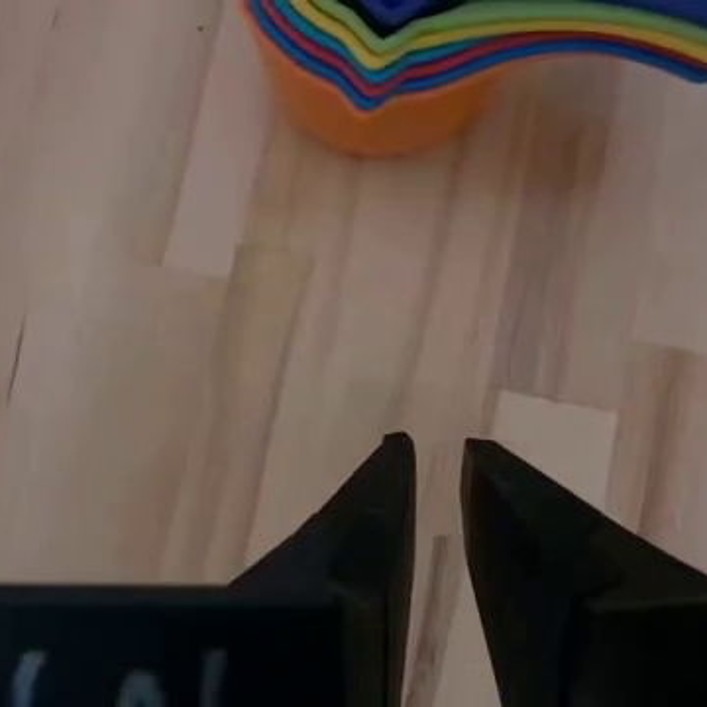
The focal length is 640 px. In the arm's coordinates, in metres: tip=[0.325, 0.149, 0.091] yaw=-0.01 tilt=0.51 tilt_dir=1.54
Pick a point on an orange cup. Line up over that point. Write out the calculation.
Orange cup: pixel (417, 120)
Going straight down, the gripper lands at: (418, 466)
Gap right in the picture ≈ -0.001 m
Gap up in the picture ≈ 0.103 m
Picture right, in the arm's axes = (cos(yaw), sin(yaw)) = (cos(-0.01), sin(-0.01)) = (1.000, -0.010)
Picture up, in the arm's axes = (-sin(yaw), cos(yaw)) = (0.010, 1.000)
Move = gap right * picture right + gap up * picture up = -0.001 * (1.000, -0.010) + 0.103 * (0.010, 1.000) = (0.000, 0.103) m
Target = tip + move = (0.325, 0.149) + (0.000, 0.103) = (0.325, 0.252) m
Distance to move = sqrt(0.000^2 + 0.103^2) = 0.103 m
Already lined up (within 0.02 m)? 0.103 >= 0.02, so no
